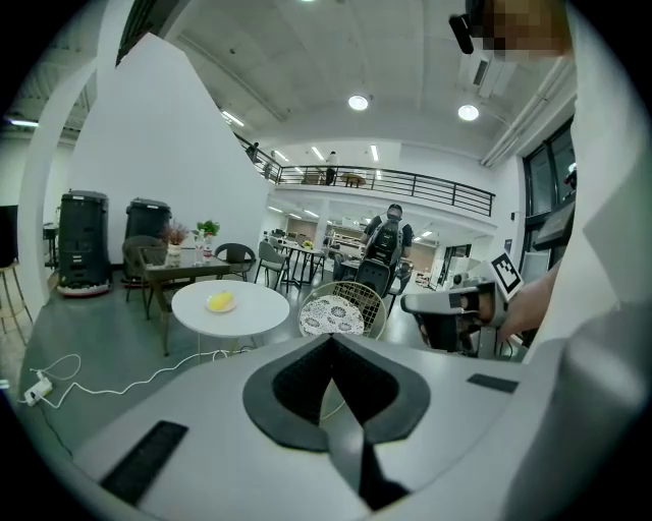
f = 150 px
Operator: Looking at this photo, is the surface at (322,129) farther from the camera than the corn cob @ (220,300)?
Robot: Yes
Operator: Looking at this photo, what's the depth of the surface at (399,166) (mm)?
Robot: Around 4445 millimetres
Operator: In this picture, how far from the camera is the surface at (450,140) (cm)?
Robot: Around 331.3 centimetres
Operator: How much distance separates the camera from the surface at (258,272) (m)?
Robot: Around 2.431 metres
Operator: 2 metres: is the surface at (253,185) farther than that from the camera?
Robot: Yes
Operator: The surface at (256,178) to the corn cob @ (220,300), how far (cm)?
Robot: Around 372.9 centimetres
